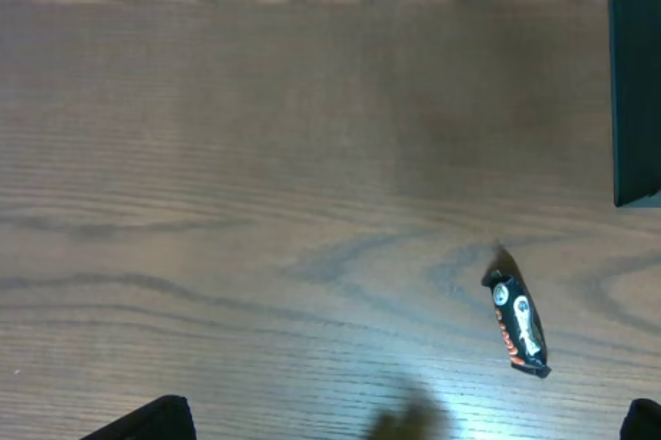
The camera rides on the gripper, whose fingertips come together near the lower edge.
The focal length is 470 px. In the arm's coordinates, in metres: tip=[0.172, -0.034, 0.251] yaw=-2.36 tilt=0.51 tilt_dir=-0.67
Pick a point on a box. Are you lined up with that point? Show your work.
Box: at (648, 152)
Going straight down, the gripper lands at: (423, 320)
Offset right in the picture ≈ 0.140 m
Offset up in the picture ≈ 0.112 m
Picture right, in the arm's axes = (cos(yaw), sin(yaw)) = (cos(-2.36), sin(-2.36)) = (-0.710, -0.704)
Picture up, in the arm's axes = (-sin(yaw), cos(yaw)) = (0.704, -0.710)
Move = offset right × picture right + offset up × picture up = 0.140 × (-0.710, -0.704) + 0.112 × (0.704, -0.710) = (-0.021, -0.178) m
New position = tip + move = (0.172, -0.034) + (-0.021, -0.178) = (0.151, -0.212) m
Distance to move = √((-0.021)² + (-0.178)²) = 0.179 m
Lined up (within 0.02 m)? 0.179 ≥ 0.02, so no
